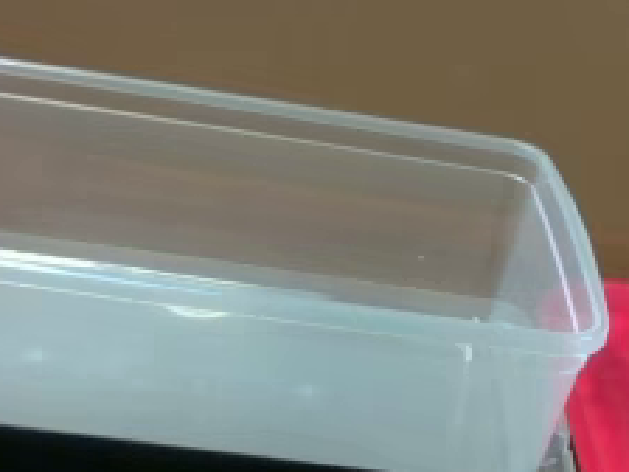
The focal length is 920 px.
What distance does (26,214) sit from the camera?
47.5 centimetres

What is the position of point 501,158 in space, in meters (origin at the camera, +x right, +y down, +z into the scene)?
(0.089, -0.037, 0.430)

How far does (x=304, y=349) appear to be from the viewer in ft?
0.951

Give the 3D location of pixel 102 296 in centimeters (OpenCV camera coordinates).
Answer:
(-6.3, 1.9, 28.9)

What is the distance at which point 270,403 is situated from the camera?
30.3cm

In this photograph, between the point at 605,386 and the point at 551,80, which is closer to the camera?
the point at 605,386

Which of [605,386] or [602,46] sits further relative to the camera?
[602,46]

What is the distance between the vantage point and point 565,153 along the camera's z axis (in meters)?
0.601

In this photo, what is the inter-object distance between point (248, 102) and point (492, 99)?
0.207 metres

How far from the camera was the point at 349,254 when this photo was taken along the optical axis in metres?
0.466

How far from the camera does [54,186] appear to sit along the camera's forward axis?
46.7 cm

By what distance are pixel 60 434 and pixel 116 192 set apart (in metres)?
0.178

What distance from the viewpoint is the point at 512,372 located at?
285mm

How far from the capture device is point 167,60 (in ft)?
1.960

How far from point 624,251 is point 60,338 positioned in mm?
414

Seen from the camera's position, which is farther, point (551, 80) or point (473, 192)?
point (551, 80)

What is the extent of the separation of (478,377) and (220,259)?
0.706ft

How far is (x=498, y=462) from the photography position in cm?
30.9

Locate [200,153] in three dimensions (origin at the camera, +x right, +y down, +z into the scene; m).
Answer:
(-0.052, -0.039, 0.452)

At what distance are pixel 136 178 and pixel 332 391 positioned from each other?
0.664ft

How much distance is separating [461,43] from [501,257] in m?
0.182
